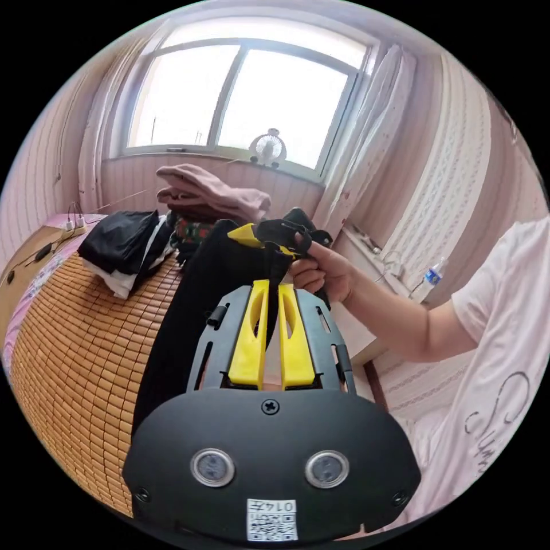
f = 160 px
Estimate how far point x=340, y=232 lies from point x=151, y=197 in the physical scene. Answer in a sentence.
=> The actual distance between point x=151, y=197 and point x=340, y=232 is close to 181.4 centimetres.
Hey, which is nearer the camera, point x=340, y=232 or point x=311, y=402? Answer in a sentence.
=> Weighing point x=340, y=232 against point x=311, y=402 for camera distance, the nearer is point x=311, y=402.
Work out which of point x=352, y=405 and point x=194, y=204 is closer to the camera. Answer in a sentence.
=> Of point x=352, y=405 and point x=194, y=204, the camera is closer to point x=352, y=405.
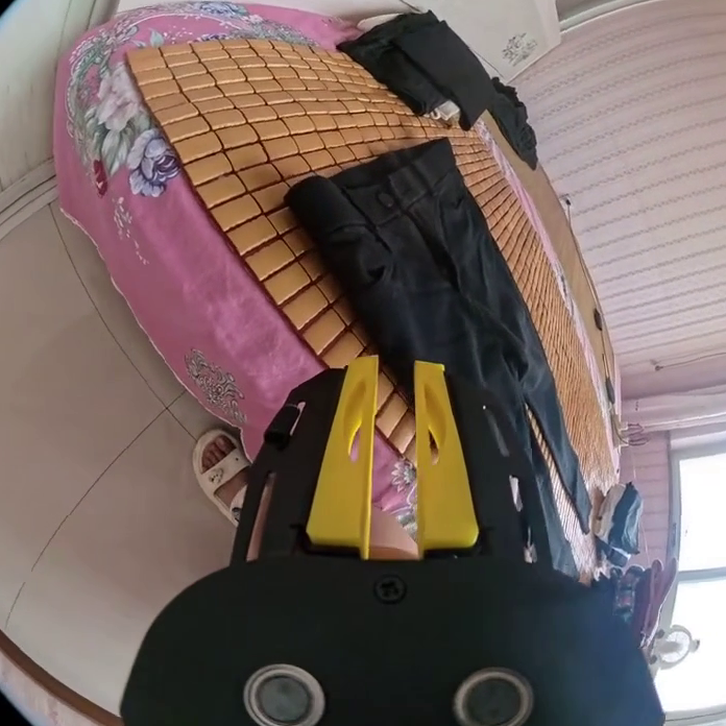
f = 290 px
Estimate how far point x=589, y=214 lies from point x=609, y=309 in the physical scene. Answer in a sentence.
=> The actual distance between point x=609, y=309 and point x=589, y=214 is close to 73.8 centimetres.
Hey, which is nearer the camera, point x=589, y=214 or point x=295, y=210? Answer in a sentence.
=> Weighing point x=589, y=214 against point x=295, y=210 for camera distance, the nearer is point x=295, y=210.
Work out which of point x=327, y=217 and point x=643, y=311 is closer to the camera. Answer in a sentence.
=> Of point x=327, y=217 and point x=643, y=311, the camera is closer to point x=327, y=217.
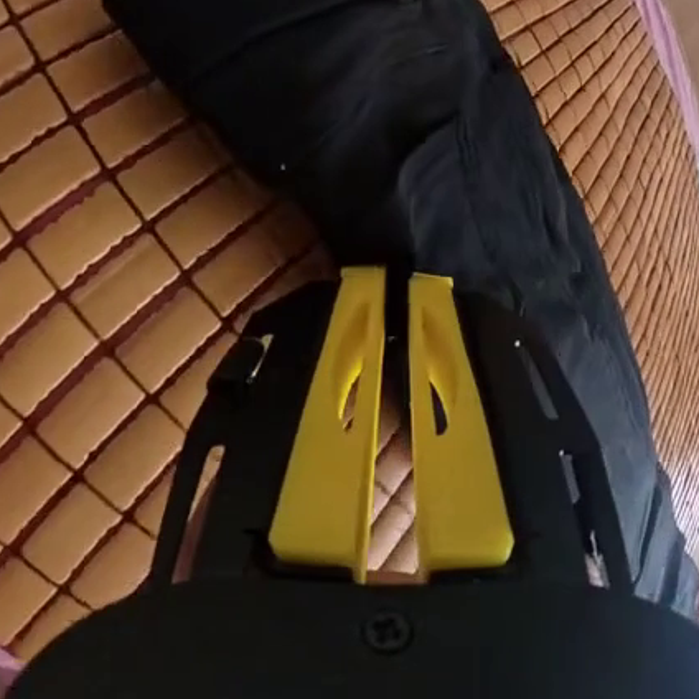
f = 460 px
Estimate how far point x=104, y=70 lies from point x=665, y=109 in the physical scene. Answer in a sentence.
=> The actual distance between point x=665, y=109 and point x=104, y=70 is close to 65.7 centimetres.
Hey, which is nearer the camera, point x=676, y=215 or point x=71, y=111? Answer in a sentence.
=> Weighing point x=676, y=215 against point x=71, y=111 for camera distance, the nearer is point x=71, y=111.
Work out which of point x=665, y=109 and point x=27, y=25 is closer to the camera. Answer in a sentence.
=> Of point x=665, y=109 and point x=27, y=25, the camera is closer to point x=27, y=25.
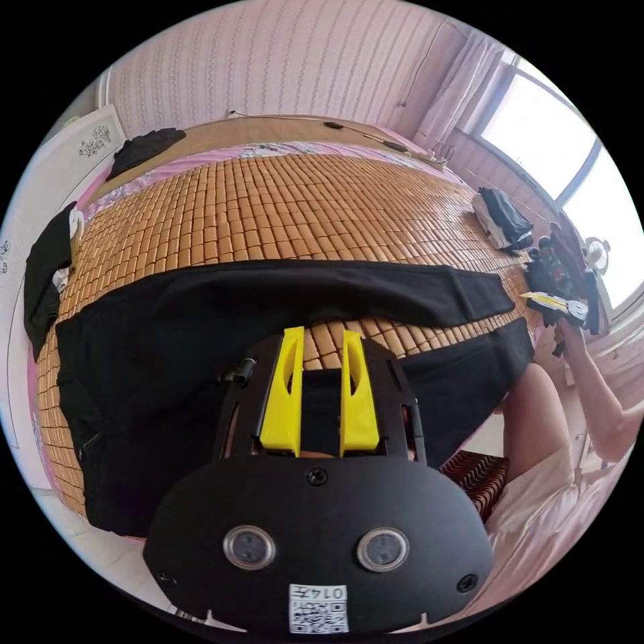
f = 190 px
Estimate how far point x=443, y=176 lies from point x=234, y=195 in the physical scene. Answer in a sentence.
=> The actual distance between point x=234, y=195 and point x=443, y=176 is close to 115.4 centimetres.
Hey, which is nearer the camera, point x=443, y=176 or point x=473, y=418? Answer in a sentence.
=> Weighing point x=443, y=176 against point x=473, y=418 for camera distance, the nearer is point x=473, y=418.
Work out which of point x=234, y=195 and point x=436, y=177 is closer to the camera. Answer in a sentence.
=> Of point x=234, y=195 and point x=436, y=177, the camera is closer to point x=234, y=195.
